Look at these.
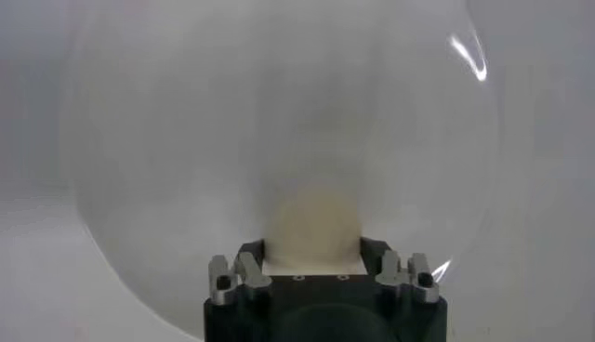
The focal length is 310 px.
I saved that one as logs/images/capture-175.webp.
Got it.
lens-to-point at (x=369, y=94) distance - 24 cm
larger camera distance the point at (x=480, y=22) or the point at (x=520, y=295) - the point at (x=520, y=295)
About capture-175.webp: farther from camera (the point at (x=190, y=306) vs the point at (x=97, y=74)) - the point at (x=190, y=306)
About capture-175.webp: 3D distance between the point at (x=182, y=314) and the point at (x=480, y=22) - 34 cm
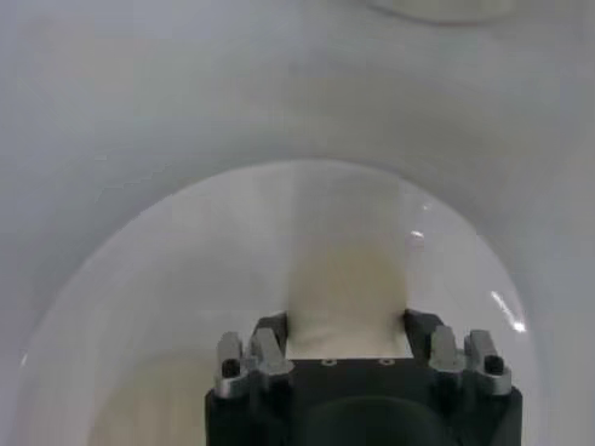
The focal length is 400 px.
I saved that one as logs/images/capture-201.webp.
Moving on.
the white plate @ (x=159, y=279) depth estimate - 22 cm
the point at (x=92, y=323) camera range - 21 cm
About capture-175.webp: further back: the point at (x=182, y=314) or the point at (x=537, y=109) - the point at (x=537, y=109)
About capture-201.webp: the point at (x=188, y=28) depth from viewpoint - 25 cm
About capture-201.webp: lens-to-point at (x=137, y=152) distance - 24 cm
